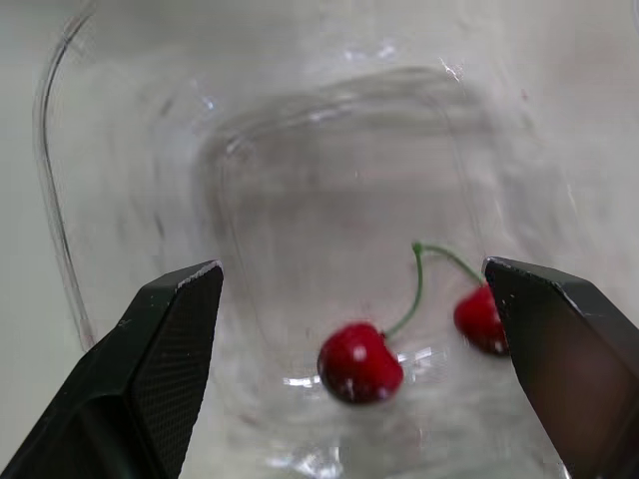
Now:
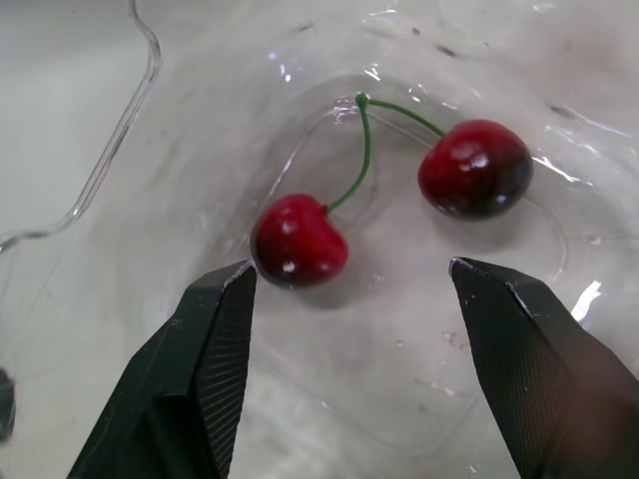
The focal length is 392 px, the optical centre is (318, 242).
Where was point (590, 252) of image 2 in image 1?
hidden
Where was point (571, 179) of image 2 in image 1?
hidden
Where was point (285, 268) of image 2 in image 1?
moved
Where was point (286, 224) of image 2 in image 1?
moved
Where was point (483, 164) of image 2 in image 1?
moved
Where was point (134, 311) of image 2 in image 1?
hidden
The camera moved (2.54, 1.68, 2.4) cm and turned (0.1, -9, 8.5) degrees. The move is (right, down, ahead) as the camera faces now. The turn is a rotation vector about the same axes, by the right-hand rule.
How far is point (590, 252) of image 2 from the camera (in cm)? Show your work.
Same point in image 1: hidden, so can't triangulate
Depth by eye ≈ 12.1 cm
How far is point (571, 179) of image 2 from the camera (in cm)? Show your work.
Same point in image 1: hidden, so can't triangulate
Depth by eye ≈ 12.1 cm
